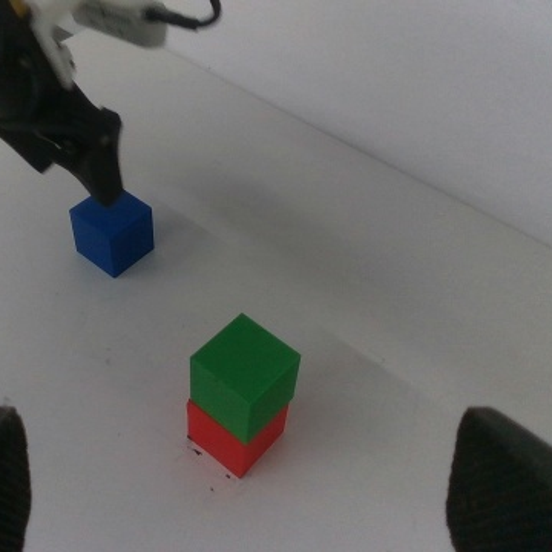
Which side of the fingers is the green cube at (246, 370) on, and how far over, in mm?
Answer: right 18
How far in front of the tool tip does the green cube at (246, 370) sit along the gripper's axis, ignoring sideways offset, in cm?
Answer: 27.5
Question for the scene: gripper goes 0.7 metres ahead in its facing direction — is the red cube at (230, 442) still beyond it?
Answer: No.
